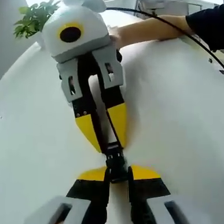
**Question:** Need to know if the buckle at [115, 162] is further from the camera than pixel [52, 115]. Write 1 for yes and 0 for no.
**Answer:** 0

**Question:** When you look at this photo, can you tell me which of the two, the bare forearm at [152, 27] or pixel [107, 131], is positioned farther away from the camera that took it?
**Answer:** the bare forearm at [152, 27]

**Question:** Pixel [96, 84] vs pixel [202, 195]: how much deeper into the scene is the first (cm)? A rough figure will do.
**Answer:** approximately 15 cm

